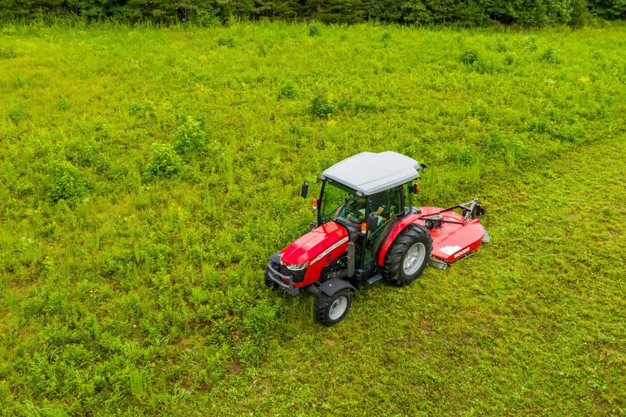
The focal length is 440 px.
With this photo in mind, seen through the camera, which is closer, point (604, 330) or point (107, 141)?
point (604, 330)

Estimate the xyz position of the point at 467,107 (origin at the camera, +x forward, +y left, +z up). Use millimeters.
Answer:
(14117, -4973, 3249)

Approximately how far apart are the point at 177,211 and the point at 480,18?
62.8 feet

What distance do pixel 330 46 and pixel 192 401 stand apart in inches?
638

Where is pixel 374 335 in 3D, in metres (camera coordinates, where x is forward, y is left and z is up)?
(7.09, -0.99, -2.05)

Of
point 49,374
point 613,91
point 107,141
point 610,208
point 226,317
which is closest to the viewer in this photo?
point 49,374

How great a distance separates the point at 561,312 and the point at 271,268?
16.1 feet

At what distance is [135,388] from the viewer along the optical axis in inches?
239

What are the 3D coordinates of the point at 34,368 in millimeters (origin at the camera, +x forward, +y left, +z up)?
(6262, 3977, -2278)

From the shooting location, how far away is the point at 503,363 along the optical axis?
6.50 meters

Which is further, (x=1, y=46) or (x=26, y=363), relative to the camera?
(x=1, y=46)

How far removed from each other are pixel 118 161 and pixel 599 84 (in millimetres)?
16114

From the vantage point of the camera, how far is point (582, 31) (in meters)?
22.1

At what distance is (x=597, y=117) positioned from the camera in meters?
14.0

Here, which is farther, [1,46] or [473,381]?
[1,46]

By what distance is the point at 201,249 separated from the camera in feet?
28.7

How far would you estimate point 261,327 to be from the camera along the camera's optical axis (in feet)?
23.1

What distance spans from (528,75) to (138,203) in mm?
14418

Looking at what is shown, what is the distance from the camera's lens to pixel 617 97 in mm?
15023

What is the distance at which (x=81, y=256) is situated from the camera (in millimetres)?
8484

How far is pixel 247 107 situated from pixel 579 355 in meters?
11.1

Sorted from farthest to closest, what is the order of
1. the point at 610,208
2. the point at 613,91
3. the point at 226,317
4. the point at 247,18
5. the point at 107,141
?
the point at 247,18 > the point at 613,91 > the point at 107,141 > the point at 610,208 > the point at 226,317

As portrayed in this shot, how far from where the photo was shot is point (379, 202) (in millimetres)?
7566
